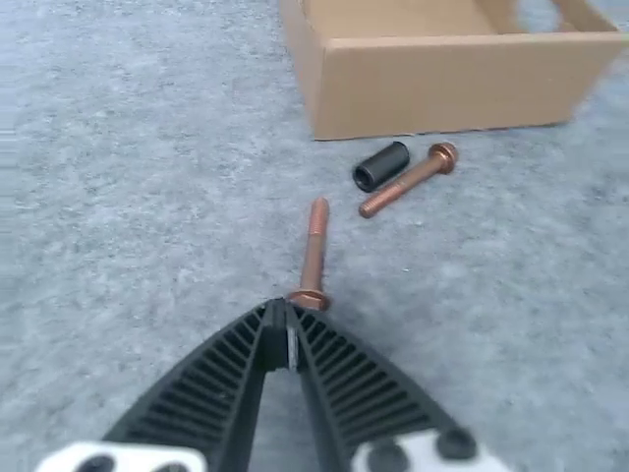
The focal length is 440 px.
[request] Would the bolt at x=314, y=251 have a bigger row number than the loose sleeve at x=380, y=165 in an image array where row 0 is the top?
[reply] Yes.
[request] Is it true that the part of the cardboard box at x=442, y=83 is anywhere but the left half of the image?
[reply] Yes.
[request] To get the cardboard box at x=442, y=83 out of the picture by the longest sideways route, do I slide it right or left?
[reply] Left.
